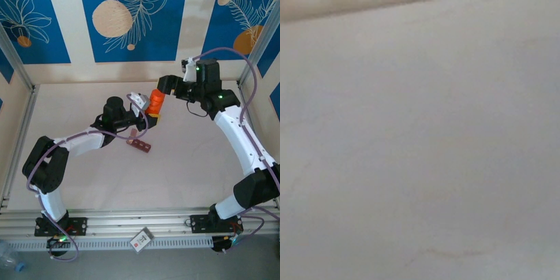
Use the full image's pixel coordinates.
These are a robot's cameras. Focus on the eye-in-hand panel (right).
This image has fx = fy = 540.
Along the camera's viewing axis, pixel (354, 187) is 58.4 cm out.
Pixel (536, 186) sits 46.7 cm from the camera.
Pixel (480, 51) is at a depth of 56.7 cm.
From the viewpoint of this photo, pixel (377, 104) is 62.1 cm away.
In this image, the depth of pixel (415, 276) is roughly 49.4 cm.
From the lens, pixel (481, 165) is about 50.6 cm away.
